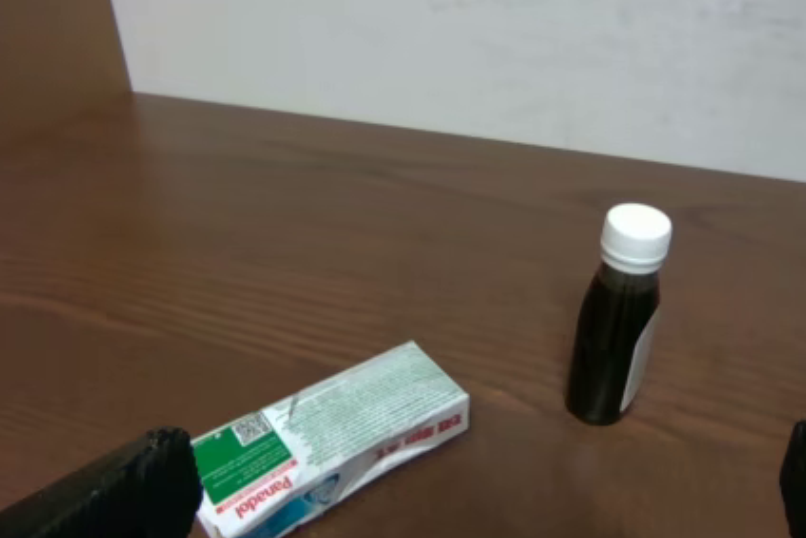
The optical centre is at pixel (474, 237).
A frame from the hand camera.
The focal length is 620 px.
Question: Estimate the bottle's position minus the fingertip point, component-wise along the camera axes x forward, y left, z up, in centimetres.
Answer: 19.1, -6.6, -0.5

